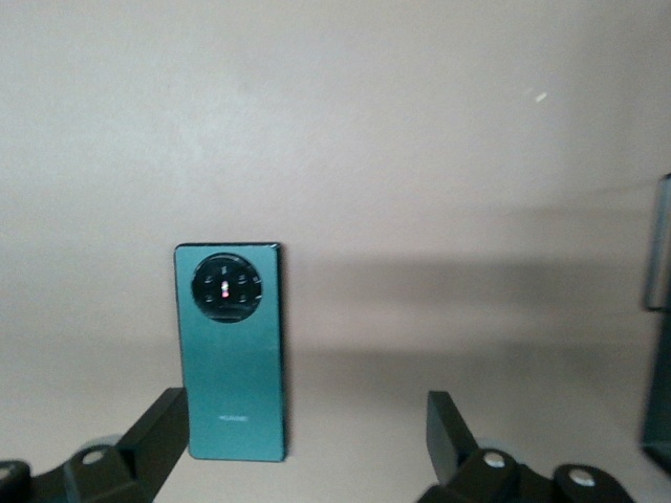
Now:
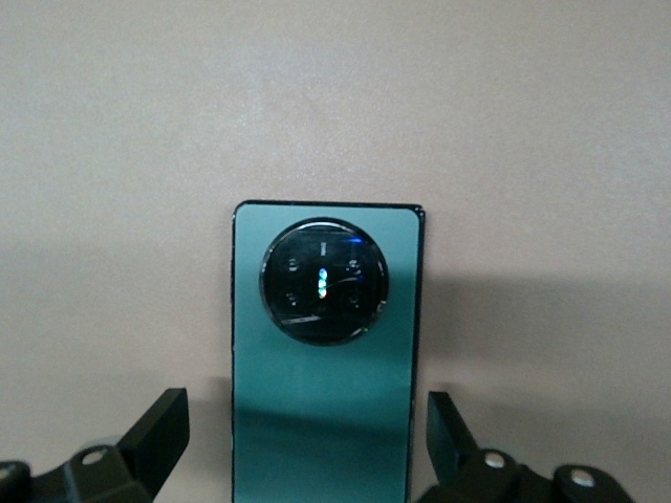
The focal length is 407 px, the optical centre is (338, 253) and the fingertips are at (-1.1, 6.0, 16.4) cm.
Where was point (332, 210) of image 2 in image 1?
[228, 248]
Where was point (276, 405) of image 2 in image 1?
[206, 357]
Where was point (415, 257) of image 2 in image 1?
[276, 272]
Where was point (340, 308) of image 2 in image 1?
[236, 302]
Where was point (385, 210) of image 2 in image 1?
[257, 246]
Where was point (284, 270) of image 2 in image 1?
[203, 282]
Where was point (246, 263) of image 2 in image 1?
[183, 280]
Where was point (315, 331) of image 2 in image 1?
[223, 315]
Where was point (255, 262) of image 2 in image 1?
[187, 279]
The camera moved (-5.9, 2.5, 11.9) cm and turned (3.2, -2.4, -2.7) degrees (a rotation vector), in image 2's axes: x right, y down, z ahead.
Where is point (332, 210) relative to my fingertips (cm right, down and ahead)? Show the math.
In image 1: (228, 248)
Lens distortion: small
Without the rotation = (228, 248) rotated by (-3.2, 2.4, 2.7) degrees = (246, 266)
Shift in x = 246 − 332 = -86 px
Pixels from centre = 246 − 338 = -92 px
Depth = (focal length × move right − pixels from centre × move ahead) / shift = (407 × (-5.9) − (-92) × 11.9) / (-86) = (-2401.3 − (-1094.8)) / (-86) = -1306.5 / (-86) = 15.2 cm
Right of the camera = (x − centre x) × depth / focal length = (332 − 338) × 15.2 / 407 = -0.2 cm
Down from the camera = (y − centre y) × depth / focal length = (210 − 253) × 15.2 / 407 = -1.6 cm
Offset = (right, down, depth) − fingertips = (-0.2, -1.6, 15.2) − (-1.1, 6.0, 16.4) = (0.9, -7.6, -1.2) cm
Is that point where the fingertips would close? no
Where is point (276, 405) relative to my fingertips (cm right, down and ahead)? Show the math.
In image 1: (206, 357)
Lens distortion: small
Without the rotation = (206, 357) rotated by (-3.2, 2.4, 2.7) degrees = (217, 374)
Shift in x = 217 − 276 = -59 px
Pixels from centre = 217 − 338 = -121 px
Depth = (focal length × move right − pixels from centre × move ahead) / shift = (407 × (-5.9) − (-121) × 11.9) / (-59) = (-2401.3 − (-1439.9)) / (-59) = -961.4 / (-59) = 16.3 cm
Right of the camera = (x − centre x) × depth / focal length = (276 − 338) × 16.3 / 407 = -2.5 cm
Down from the camera = (y − centre y) × depth / focal length = (405 − 253) × 16.3 / 407 = 6.1 cm
Offset = (right, down, depth) − fingertips = (-2.5, 6.1, 16.3) − (-1.1, 6.0, 16.4) = (-1.4, 0.1, -0.1) cm
Is that point where the fingertips would close? yes
